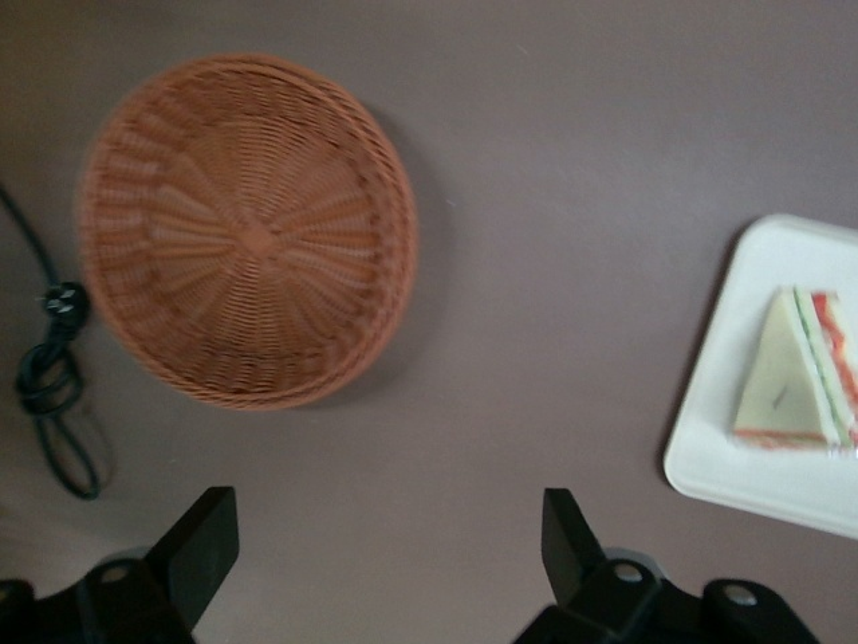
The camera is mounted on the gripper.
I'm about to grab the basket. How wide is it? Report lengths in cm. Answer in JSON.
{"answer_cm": 28.9}
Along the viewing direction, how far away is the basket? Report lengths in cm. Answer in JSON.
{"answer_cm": 46.8}
